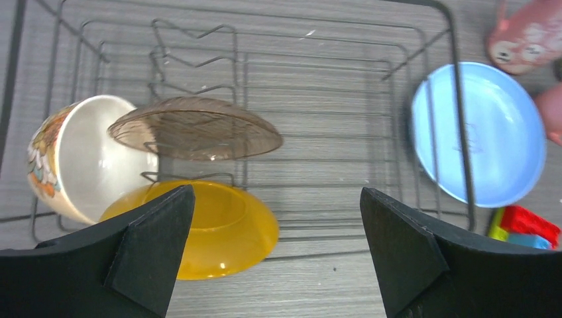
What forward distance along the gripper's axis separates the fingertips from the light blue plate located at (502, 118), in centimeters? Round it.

23cm

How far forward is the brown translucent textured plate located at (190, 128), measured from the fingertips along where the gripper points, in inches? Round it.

4in

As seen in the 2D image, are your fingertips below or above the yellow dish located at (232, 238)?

Above

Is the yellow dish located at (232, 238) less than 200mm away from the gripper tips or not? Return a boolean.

True

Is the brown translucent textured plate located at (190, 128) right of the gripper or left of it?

Left

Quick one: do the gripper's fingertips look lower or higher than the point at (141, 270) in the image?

Higher

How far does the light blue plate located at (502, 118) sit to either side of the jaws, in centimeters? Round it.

33cm right

